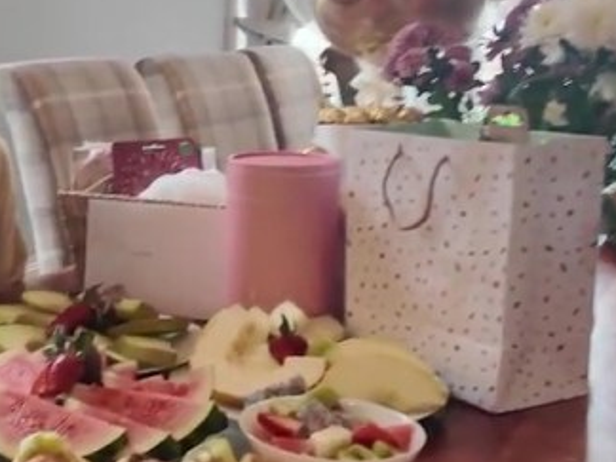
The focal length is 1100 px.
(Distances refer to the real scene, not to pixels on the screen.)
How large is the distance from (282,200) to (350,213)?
65 mm

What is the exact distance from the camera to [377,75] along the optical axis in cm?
122

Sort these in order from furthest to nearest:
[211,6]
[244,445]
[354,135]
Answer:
[211,6]
[354,135]
[244,445]

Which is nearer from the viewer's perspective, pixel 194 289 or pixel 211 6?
pixel 194 289

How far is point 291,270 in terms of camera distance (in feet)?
3.52

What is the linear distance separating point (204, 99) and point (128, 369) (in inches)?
61.6

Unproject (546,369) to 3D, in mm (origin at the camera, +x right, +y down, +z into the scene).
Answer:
(197, 119, 996)

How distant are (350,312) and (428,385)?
143 mm

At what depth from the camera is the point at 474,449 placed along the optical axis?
90 cm

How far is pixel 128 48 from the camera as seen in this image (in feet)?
11.8

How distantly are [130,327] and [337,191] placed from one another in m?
0.24

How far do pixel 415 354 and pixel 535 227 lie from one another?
0.15 m

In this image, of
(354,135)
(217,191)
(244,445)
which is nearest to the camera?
(244,445)

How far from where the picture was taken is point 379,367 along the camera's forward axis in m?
0.94

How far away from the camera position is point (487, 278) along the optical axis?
946mm

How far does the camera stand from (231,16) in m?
4.35

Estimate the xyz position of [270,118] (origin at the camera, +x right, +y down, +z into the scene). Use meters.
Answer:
(-0.10, -0.27, 2.74)

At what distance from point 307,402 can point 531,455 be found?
176 mm

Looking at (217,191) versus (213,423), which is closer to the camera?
(213,423)

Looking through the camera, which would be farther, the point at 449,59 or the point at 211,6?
the point at 211,6

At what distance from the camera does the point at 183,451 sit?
2.69 ft

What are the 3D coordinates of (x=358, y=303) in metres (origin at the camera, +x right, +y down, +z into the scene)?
(0.04, 0.07, 1.05)

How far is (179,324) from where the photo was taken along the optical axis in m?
1.11
